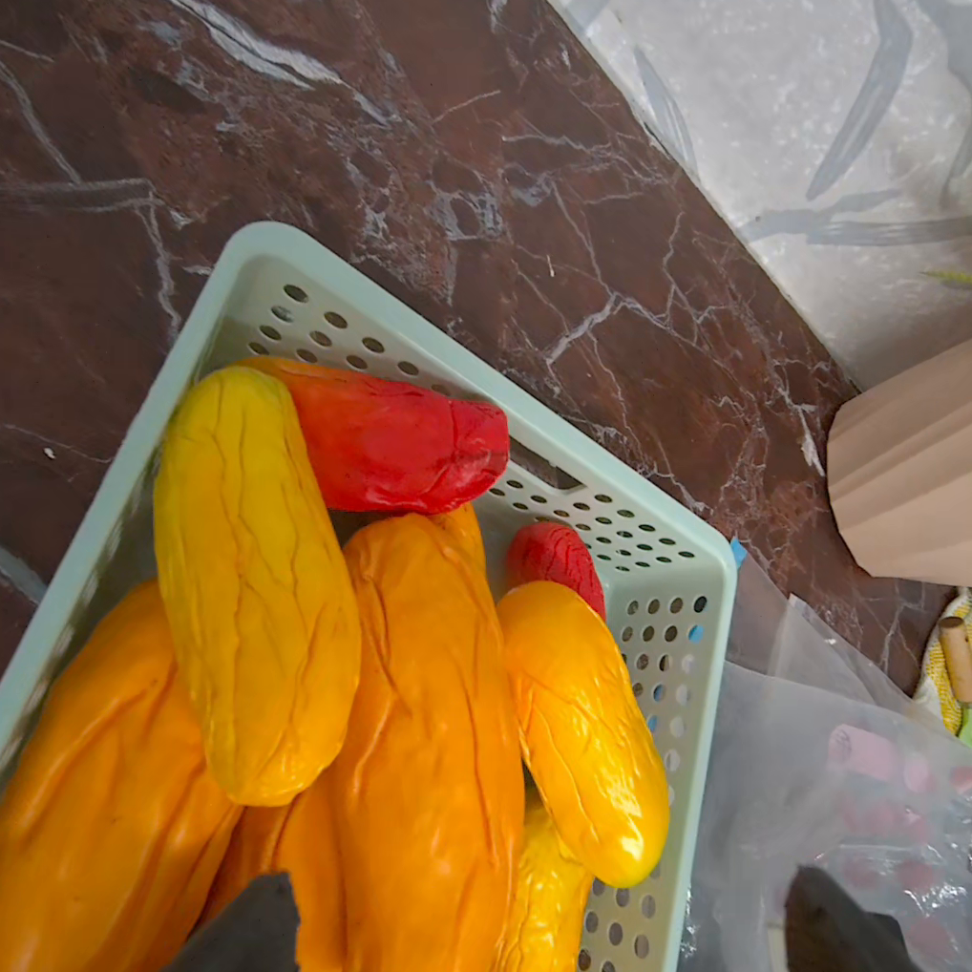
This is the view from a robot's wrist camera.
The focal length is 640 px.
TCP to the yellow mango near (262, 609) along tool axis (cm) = 8.7
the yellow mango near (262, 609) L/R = left
